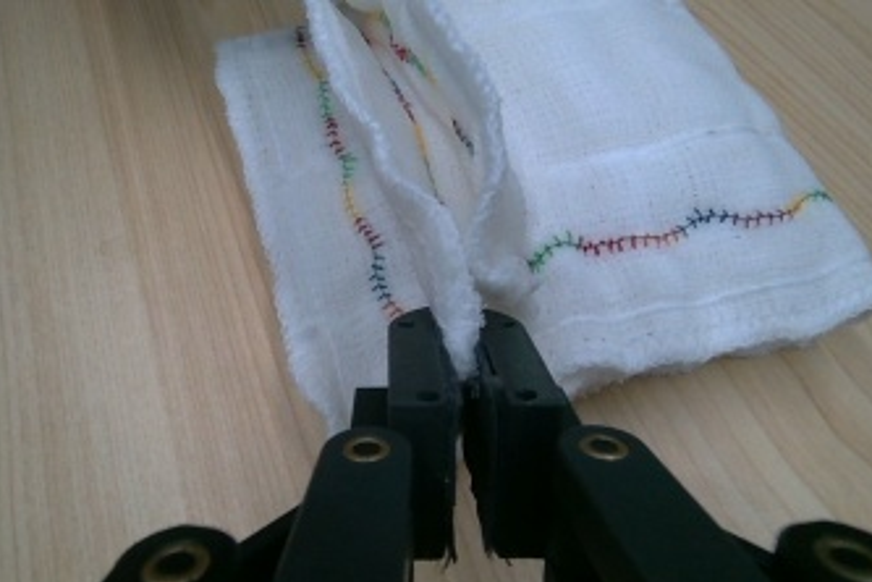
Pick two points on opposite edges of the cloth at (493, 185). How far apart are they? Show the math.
True span ≈ 13.4 cm
Edge pixels: (264, 237), (777, 121)
Span in the image = sqrt((777 - 264)^2 + (237 - 121)^2) = 526 px
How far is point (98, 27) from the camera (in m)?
0.19
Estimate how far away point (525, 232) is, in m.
0.13
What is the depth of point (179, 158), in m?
0.17
